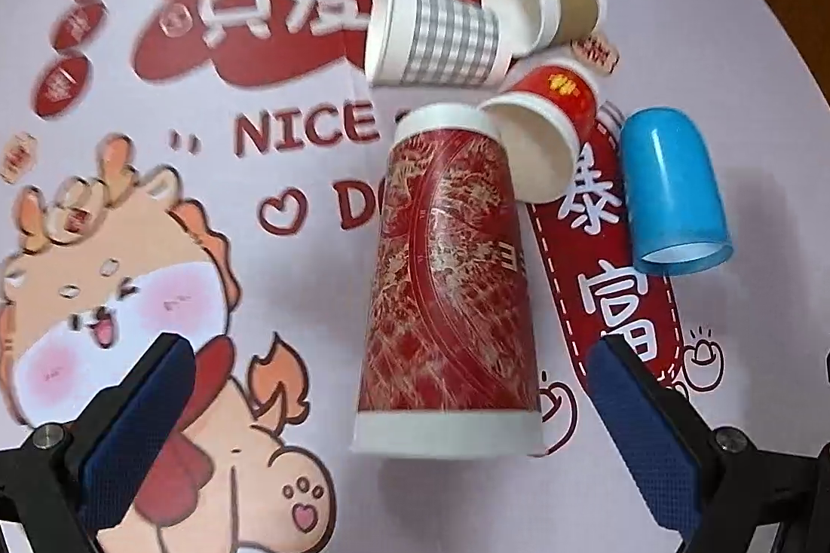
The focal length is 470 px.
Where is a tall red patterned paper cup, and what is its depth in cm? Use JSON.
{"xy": [448, 385], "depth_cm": 16.6}
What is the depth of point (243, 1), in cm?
34.3
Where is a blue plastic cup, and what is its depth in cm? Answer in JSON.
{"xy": [675, 208], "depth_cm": 24.0}
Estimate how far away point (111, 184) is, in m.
0.269
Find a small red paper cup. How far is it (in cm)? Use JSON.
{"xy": [545, 116], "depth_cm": 23.4}
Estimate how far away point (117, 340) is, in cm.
23.1
